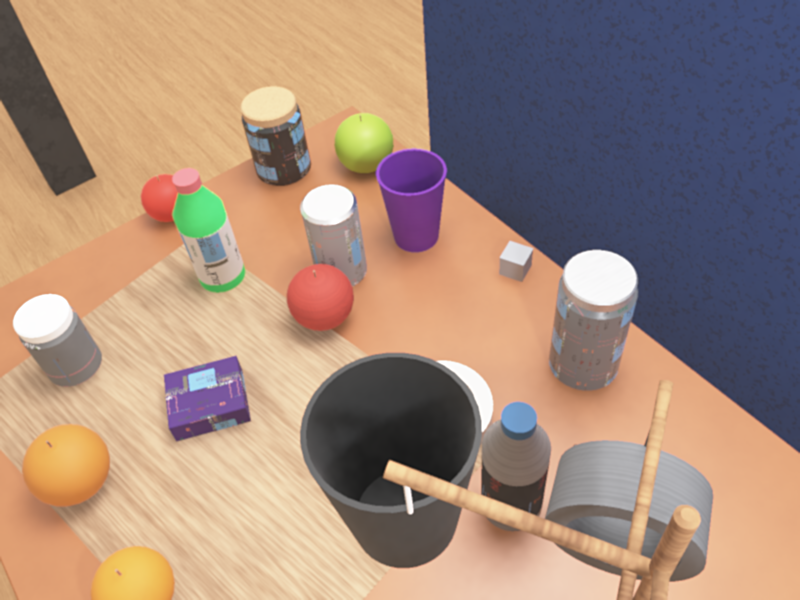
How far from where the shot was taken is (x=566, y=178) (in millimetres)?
1118

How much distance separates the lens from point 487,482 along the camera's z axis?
700mm

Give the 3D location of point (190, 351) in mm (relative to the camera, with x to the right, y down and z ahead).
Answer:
(-250, 62, 918)

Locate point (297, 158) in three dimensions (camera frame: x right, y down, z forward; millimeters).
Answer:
(-142, -196, 1065)

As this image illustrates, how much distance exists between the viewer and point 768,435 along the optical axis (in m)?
0.794

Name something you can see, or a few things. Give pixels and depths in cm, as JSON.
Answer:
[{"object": "cup", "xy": [413, 209], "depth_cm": 92.2}]

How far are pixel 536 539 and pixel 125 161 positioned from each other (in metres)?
2.219

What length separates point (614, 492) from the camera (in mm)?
484

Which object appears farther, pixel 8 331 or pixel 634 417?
pixel 8 331

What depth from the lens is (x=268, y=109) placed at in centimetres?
101.6

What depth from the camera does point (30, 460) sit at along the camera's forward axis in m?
0.756

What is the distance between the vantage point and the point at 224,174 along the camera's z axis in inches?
44.12

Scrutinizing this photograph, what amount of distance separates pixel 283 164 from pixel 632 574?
2.556ft

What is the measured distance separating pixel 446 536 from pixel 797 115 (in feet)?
1.955

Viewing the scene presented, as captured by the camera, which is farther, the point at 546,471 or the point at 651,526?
the point at 546,471

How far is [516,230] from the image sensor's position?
1306 mm

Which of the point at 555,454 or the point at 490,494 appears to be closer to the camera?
the point at 490,494

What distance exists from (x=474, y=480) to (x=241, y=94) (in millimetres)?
2278
